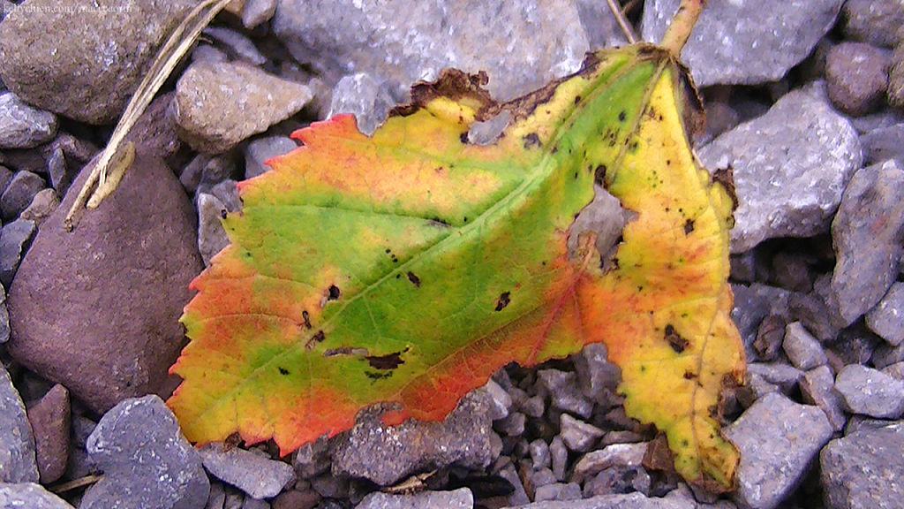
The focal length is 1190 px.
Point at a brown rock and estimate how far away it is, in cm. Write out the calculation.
Pixel: (109, 288)
Endpoints: (66, 386), (161, 161)
Apparent span = √((161 − 66)² + (386 − 161)²) = 244 px
Real span ≈ 3.5 cm
Depth = focal length × real span / apparent span = 1190 × 3.5 / 244 = 17.1 cm
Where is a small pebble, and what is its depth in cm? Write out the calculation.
Pixel: (247, 470)
Endpoints: (198, 452), (288, 483)
Apparent span = √((288 − 198)² + (483 − 452)²) = 95 px
Real span ≈ 1.3 cm
Depth = focal length × real span / apparent span = 1190 × 1.3 / 95 = 16.3 cm
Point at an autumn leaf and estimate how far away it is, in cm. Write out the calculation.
Pixel: (472, 262)
Endpoints: (183, 321), (729, 216)
Apparent span = √((729 − 183)² + (321 − 216)²) = 556 px
Real span ≈ 7.6 cm
Depth = focal length × real span / apparent span = 1190 × 7.6 / 556 = 16.3 cm
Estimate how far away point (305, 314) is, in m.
0.158
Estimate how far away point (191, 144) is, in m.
0.179
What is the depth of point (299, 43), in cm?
18.9
